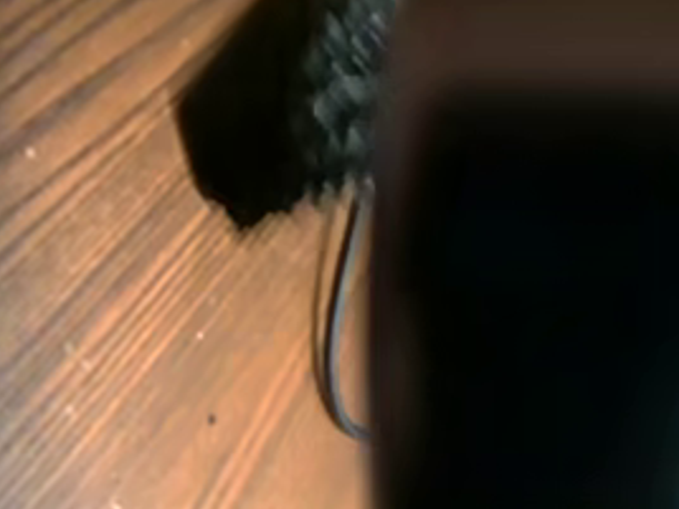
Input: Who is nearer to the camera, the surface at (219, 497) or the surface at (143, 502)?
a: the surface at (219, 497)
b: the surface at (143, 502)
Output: b: the surface at (143, 502)
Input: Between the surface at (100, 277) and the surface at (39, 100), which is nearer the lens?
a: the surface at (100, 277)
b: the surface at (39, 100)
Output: b: the surface at (39, 100)
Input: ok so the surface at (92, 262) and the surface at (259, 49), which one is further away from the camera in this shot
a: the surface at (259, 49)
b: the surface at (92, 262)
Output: b: the surface at (92, 262)
